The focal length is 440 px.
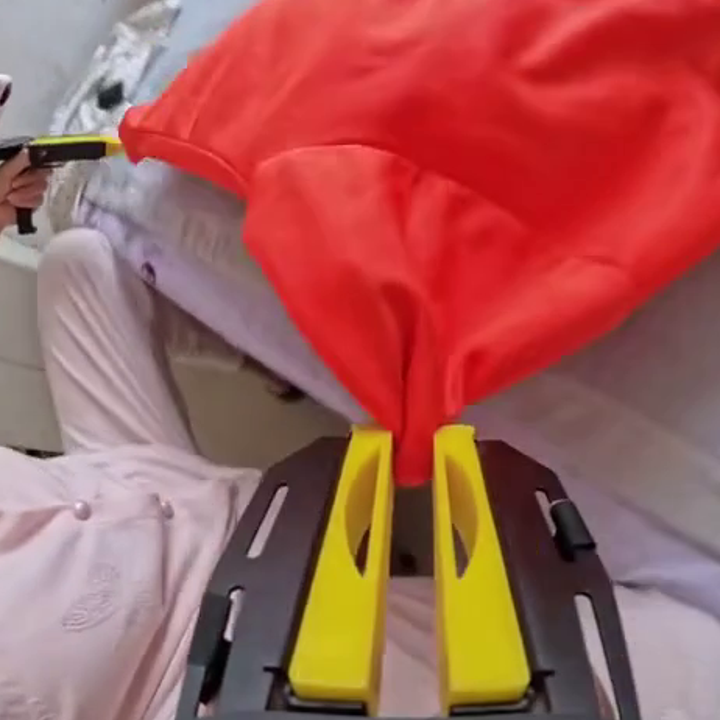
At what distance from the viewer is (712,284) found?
215 mm

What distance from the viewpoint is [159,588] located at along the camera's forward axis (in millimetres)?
304

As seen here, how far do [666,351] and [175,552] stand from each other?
410 mm

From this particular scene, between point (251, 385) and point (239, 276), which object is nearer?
point (239, 276)

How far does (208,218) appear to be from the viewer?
49.5 cm

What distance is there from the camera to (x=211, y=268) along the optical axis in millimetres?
472

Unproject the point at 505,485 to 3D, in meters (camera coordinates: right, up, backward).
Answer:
(0.031, -0.027, -0.089)

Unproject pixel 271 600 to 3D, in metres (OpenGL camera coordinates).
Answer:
(-0.016, -0.040, -0.067)

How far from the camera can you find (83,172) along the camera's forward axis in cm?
77.1

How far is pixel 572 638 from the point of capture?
0.055m

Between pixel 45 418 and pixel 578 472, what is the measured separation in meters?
1.667

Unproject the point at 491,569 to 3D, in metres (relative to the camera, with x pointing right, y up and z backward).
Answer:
(0.023, -0.037, -0.070)

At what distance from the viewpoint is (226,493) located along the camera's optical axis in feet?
1.454

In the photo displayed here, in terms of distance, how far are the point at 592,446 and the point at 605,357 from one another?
5.6cm

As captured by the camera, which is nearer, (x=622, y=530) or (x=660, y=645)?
(x=660, y=645)

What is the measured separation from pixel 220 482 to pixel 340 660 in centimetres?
43.5

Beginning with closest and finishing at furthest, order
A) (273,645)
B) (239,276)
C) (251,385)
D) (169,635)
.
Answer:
1. (273,645)
2. (169,635)
3. (239,276)
4. (251,385)

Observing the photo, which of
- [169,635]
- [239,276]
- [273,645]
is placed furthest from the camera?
[239,276]

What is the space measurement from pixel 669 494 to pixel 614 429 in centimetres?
5.1

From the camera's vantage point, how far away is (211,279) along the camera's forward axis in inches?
18.51

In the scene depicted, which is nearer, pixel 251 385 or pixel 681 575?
pixel 681 575

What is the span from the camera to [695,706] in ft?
0.385

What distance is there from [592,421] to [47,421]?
168.1 cm
